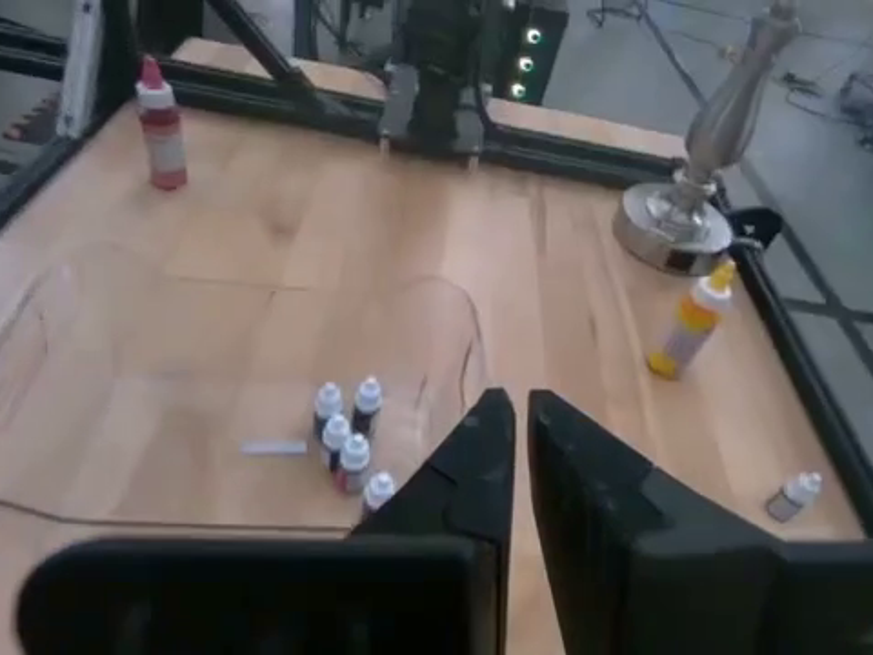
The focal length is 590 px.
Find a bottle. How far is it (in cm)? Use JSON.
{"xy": [704, 302], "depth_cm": 46.2}
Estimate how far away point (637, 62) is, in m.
3.461
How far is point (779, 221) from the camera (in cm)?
69.7
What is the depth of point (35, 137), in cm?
59.3
